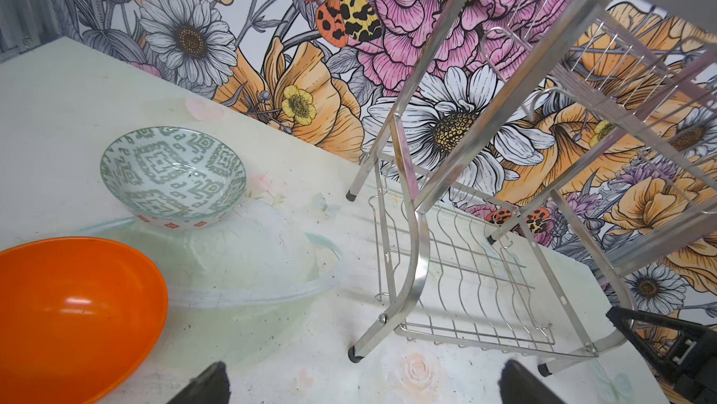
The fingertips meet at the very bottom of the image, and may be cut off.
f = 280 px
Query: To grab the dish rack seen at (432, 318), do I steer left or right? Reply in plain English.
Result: To center on the dish rack seen at (432, 318), the arm must translate right.
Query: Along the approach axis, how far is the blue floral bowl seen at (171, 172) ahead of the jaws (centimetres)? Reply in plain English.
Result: The fingertips would come level with the blue floral bowl seen at (171, 172) after a forward move of 24.3 centimetres.
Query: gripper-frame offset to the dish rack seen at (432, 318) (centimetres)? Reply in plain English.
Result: The TCP reaches the dish rack seen at (432, 318) after a tool-frame translation of 9.4 centimetres to the right, 19.4 centimetres down and 22.2 centimetres forward.
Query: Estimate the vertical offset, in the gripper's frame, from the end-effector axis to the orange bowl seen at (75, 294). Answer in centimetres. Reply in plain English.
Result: The TCP, moving up or down in the gripper frame to center on the orange bowl seen at (75, 294), needs to go 5.0 centimetres down.
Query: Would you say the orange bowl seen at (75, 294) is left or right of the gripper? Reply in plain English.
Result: To reach the orange bowl seen at (75, 294), the hand has to go left.
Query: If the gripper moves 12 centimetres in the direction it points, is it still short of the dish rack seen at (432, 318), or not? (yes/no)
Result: yes
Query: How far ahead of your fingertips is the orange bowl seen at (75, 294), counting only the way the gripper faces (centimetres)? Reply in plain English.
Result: Measured along the approach axis, the fingertips are short of the orange bowl seen at (75, 294) by 10.2 centimetres.
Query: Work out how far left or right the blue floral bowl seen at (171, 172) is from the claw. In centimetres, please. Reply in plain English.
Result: The lateral move that lines the hand up with the blue floral bowl seen at (171, 172) is 21.4 centimetres to the left.
